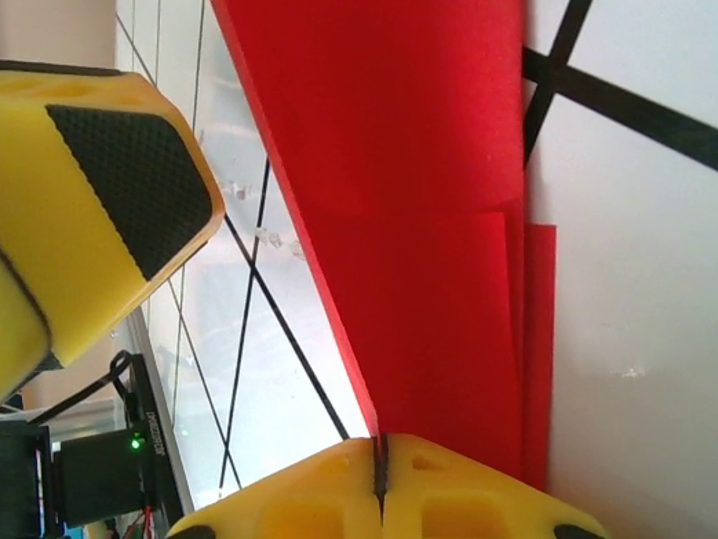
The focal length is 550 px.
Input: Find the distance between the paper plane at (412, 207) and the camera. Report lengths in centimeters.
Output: 9.2 cm
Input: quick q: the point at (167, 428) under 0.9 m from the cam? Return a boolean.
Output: True
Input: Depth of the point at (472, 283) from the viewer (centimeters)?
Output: 8.7 cm
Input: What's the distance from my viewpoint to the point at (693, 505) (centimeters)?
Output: 6.3 cm
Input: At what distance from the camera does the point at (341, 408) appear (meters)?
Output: 0.144 m
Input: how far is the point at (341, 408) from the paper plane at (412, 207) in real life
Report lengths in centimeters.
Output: 7.2 cm
